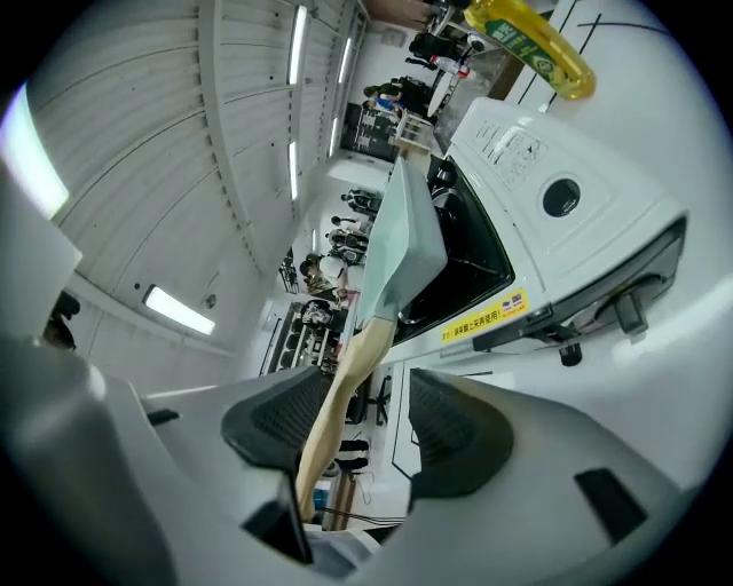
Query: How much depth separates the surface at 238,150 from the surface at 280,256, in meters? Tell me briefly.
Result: 2.40 metres.
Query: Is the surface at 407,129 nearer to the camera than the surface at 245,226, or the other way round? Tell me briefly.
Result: The surface at 245,226, I think.
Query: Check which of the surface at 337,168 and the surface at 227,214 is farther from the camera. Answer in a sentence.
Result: The surface at 337,168 is deeper.
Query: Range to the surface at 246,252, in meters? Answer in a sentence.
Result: That's 2.95 metres.
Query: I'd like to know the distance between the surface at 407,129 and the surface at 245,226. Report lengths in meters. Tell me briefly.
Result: 4.25 metres
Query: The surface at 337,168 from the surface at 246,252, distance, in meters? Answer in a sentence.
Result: I get 3.88 metres.
